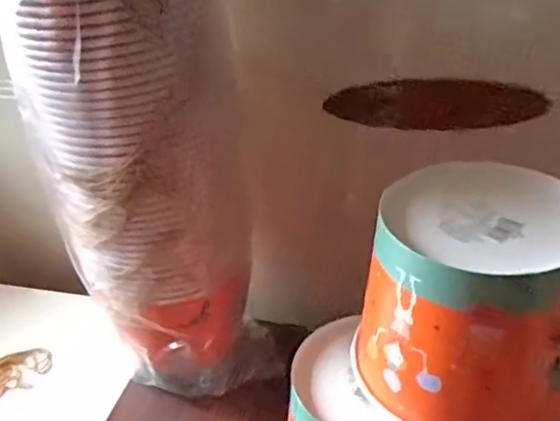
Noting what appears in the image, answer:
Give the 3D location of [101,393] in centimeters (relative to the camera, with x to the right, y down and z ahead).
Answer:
(-21.2, 21.7, 70.5)

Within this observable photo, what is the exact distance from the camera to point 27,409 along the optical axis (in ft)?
2.18

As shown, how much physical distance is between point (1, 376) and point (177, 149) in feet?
1.24

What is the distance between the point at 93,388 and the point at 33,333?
100 millimetres

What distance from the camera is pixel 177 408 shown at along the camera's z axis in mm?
627

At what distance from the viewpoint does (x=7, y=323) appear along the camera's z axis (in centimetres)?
71.8

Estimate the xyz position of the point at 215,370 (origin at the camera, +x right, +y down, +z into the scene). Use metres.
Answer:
(-0.065, 0.159, 0.599)

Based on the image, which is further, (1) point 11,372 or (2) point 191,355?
(1) point 11,372

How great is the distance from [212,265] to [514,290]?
0.28 meters

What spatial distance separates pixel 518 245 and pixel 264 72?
0.28m

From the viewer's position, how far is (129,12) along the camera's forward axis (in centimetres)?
42.1

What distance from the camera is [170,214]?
0.51 metres

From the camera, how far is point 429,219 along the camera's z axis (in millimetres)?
413

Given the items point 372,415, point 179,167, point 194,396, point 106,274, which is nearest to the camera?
point 372,415

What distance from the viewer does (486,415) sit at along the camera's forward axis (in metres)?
0.40

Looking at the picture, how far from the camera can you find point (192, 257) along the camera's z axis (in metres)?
0.53

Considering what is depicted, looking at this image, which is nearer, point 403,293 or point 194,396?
point 403,293

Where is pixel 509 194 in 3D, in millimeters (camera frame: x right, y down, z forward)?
(158, -11, 435)

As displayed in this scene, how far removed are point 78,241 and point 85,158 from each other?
10.9 cm

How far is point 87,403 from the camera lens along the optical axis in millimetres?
699

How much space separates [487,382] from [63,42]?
1.188 feet

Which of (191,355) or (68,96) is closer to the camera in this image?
(68,96)

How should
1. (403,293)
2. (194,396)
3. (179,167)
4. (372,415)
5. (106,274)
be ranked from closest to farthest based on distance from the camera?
1. (403,293)
2. (372,415)
3. (179,167)
4. (106,274)
5. (194,396)
